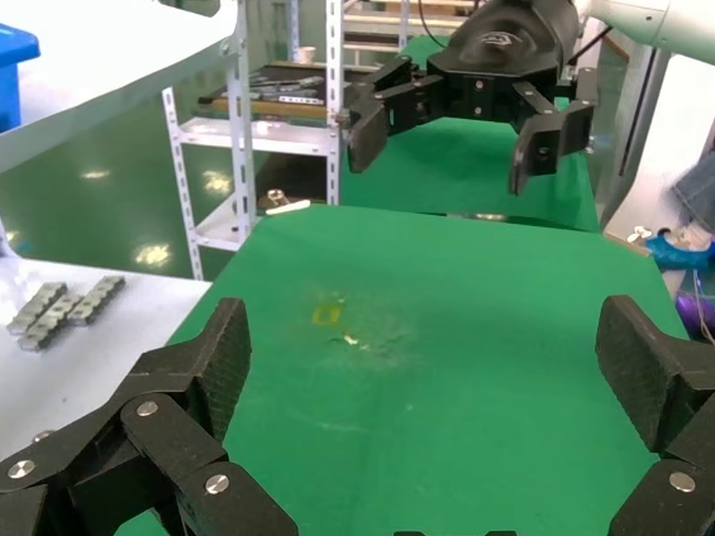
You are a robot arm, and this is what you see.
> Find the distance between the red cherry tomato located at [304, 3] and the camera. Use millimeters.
I don't see the red cherry tomato anywhere in the frame.
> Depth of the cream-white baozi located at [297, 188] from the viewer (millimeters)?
This image doesn't seem to have a cream-white baozi in it.
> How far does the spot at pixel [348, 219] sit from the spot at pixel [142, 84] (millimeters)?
About 432 millimeters.
